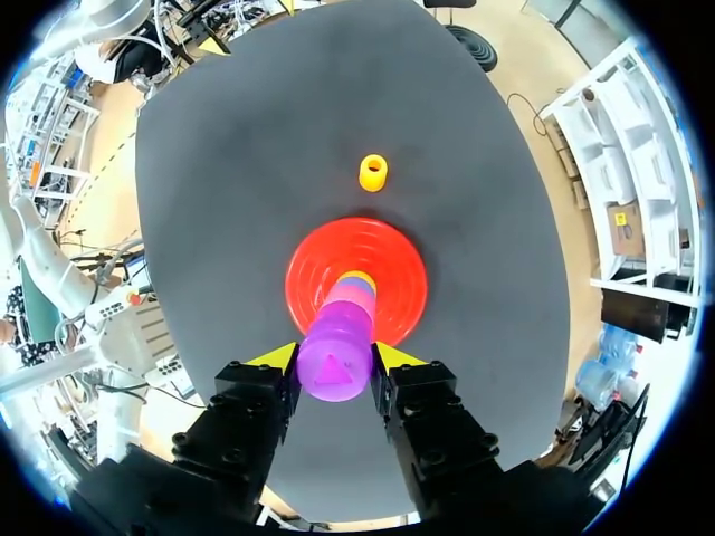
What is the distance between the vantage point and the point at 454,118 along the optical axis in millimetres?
264

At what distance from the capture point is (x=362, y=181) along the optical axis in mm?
265

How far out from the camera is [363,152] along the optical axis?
280 millimetres

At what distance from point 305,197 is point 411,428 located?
0.898 ft

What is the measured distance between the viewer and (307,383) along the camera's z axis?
0.12 metres

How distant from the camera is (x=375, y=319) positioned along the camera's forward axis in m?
0.27

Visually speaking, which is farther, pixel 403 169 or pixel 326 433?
pixel 326 433

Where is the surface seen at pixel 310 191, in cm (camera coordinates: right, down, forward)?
(-4.3, -8.8, 29.0)

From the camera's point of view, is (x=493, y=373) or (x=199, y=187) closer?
(x=493, y=373)

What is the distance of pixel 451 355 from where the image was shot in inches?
11.10

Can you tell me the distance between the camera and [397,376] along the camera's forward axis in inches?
3.92

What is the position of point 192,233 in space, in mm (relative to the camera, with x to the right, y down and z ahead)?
(-233, -42, 310)

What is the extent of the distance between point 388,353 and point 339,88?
34.0 centimetres

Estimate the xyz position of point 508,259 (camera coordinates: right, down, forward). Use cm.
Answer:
(22.6, -0.2, 26.8)

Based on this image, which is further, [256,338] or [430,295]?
[256,338]

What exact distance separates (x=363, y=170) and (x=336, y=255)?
9.8 centimetres

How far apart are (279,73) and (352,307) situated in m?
0.38

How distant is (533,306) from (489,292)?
92 mm

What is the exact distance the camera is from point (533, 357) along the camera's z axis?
26.7 cm

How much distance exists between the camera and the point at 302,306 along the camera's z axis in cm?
27.3

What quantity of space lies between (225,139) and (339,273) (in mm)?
271
